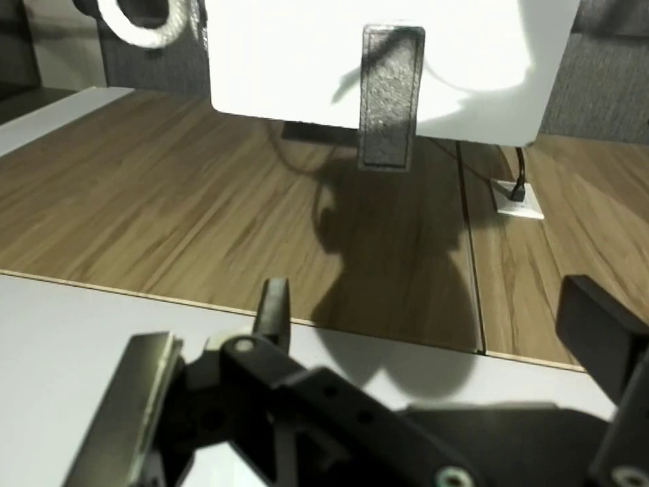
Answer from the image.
Please report the distance between the lens and pixel [542, 185]. Use a full sentence.
The estimated depth of pixel [542, 185] from the camera is 104.2 cm.
Range to pixel [391, 180]? Use a full sentence.
Pixel [391, 180] appears at a camera distance of 102.8 cm.
How far is pixel [630, 118] from me, looking through this camera? Use a full sentence.
Pixel [630, 118] lies at roughly 127.8 cm from the camera.
Does the camera see pixel [447, 443] from a shorter distance than pixel [539, 36]? Answer yes or no.
Yes
I'd like the distance from the camera to pixel [574, 126]. Use a full sentence.
From the viewpoint of this photo, pixel [574, 126] is 131.5 cm away.
Pixel [648, 216] — depth? Use a full sentence.
In camera coordinates, pixel [648, 216] has a depth of 93.9 cm.
What distance is there between pixel [648, 216] and pixel [391, 180]? Use a full sentence.
Measured point to point, pixel [648, 216] and pixel [391, 180] are 49.8 cm apart.
